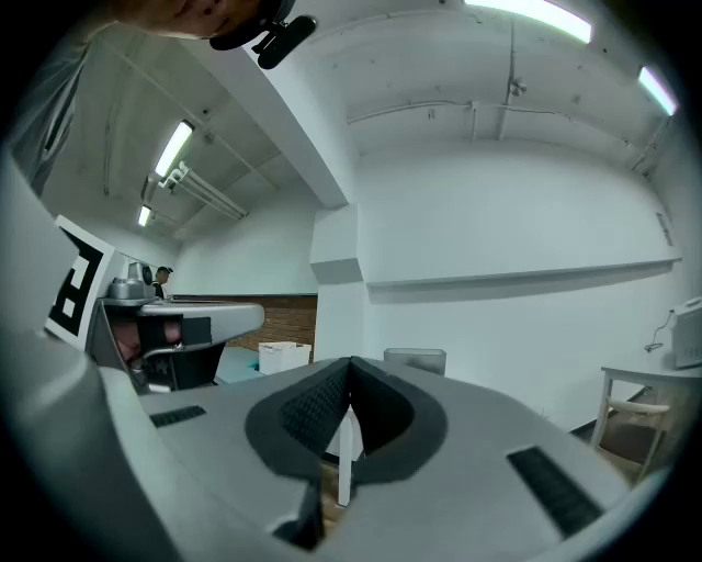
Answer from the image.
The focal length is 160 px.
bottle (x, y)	no bottle in this image
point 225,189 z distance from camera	2.1 m
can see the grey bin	yes
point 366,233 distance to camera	1.4 m
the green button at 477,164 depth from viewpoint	green button not found
